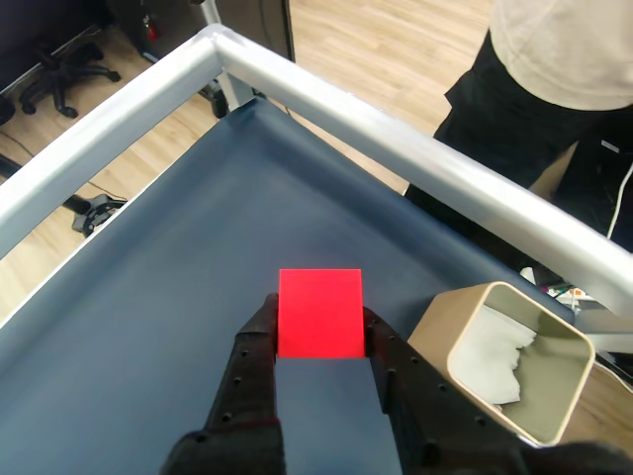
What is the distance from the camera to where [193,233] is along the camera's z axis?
0.901 feet

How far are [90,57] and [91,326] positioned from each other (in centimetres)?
206.7

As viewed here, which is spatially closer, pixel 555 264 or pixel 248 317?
pixel 555 264

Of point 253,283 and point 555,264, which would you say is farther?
point 253,283

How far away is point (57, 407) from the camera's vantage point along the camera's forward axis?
22.6 cm

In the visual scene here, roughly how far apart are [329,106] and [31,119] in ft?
6.721

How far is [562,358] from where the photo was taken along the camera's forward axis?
16.6 cm

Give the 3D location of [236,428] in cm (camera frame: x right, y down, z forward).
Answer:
(-1.9, 4.9, 6.2)

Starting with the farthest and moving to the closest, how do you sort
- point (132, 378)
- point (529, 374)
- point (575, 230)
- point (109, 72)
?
point (109, 72), point (132, 378), point (529, 374), point (575, 230)

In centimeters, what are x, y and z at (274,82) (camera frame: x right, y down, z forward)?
(-3.3, -14.8, 23.2)

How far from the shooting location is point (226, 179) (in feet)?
0.963

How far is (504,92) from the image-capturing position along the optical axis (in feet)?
1.224

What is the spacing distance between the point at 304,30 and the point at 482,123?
64.02 inches

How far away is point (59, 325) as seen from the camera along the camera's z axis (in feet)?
0.819

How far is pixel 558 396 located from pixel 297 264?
8.48 inches

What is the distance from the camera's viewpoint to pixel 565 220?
6.27 inches

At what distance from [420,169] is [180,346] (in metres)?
0.271

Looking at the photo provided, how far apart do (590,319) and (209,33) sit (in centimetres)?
45.5

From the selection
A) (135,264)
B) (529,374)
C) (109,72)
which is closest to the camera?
(529,374)

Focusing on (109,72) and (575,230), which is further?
(109,72)

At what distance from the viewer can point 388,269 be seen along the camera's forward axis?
9.87 inches

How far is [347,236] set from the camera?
0.868ft

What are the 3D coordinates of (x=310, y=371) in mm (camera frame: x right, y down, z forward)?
(1, 124, 225)
